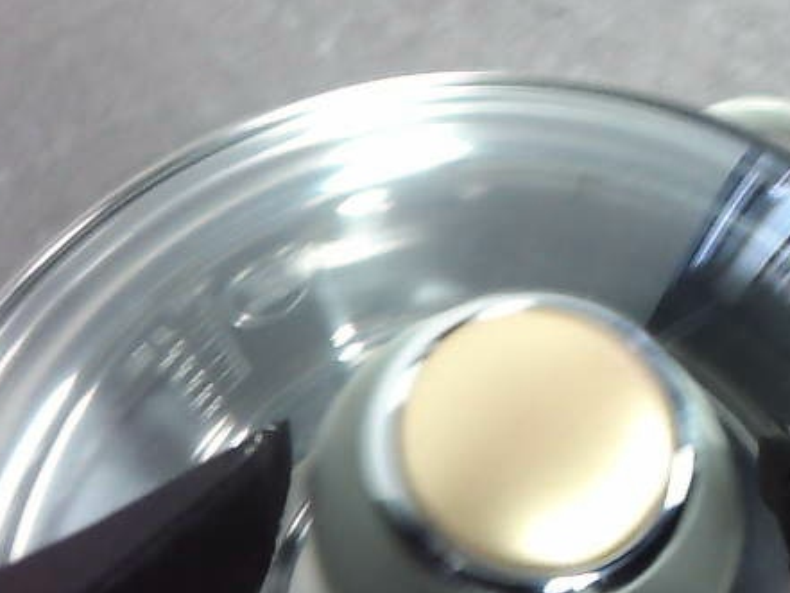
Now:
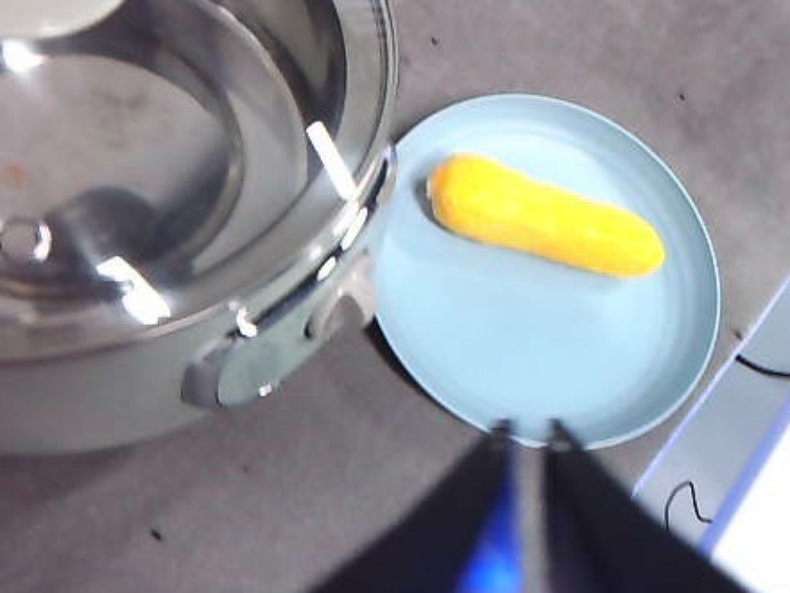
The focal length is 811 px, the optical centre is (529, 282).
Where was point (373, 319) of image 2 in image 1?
out of view
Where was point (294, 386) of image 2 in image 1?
out of view
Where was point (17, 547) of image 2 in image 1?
out of view
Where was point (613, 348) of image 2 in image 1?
out of view
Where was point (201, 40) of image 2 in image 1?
hidden
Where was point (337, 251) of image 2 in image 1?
out of view
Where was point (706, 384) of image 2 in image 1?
out of view
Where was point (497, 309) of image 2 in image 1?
out of view
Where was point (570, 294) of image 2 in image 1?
out of view
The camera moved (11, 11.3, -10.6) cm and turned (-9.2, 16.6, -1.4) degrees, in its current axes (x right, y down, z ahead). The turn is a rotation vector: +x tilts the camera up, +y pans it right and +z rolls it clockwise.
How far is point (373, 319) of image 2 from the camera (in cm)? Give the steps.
Match in image 1: out of view, so can't triangulate
Depth by eye ≈ 40.4 cm
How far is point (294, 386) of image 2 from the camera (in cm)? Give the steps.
Match in image 1: out of view, so can't triangulate
Depth by eye ≈ 38.2 cm
